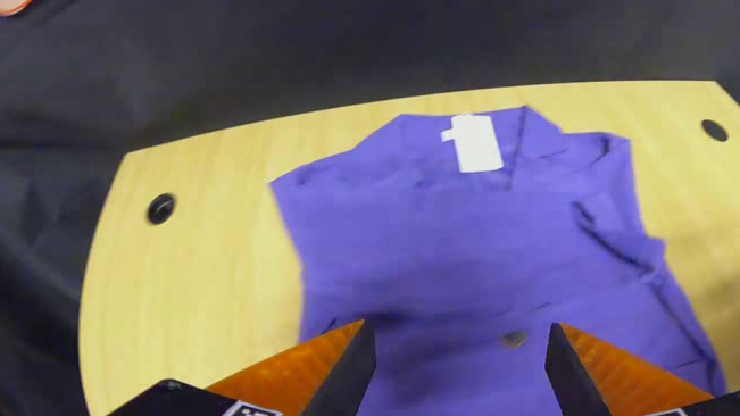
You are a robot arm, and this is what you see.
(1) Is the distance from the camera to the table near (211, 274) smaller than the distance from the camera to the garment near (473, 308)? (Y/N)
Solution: N
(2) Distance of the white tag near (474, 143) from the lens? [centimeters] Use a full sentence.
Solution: Looking through the camera, the white tag near (474, 143) is about 43.7 centimeters away.
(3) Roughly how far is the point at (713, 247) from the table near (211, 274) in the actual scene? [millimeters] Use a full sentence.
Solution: The point at (713, 247) and the table near (211, 274) are 611 millimeters apart.
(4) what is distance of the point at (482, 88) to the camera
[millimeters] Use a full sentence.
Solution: The point at (482, 88) is at a depth of 499 millimeters.
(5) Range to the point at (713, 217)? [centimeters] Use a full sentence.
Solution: Along the camera's viewing axis, the point at (713, 217) is 30.9 centimeters out.
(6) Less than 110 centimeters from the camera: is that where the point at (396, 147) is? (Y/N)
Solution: Y
